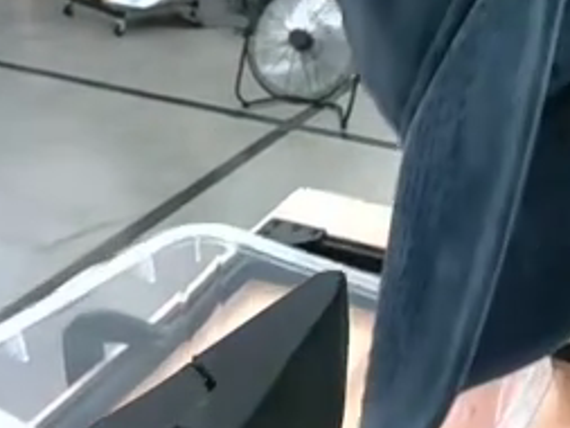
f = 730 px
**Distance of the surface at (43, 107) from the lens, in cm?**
It's roughly 342.1 centimeters from the lens.

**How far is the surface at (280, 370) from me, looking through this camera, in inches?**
Looks like 3.0 inches.

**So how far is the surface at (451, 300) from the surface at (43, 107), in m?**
It comes to 3.480 meters.

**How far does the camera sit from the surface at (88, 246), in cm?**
The camera is 241.5 centimeters from the surface at (88, 246).

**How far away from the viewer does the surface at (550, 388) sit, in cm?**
Somewhere near 56.0 centimeters.

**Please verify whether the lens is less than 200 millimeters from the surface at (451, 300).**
yes

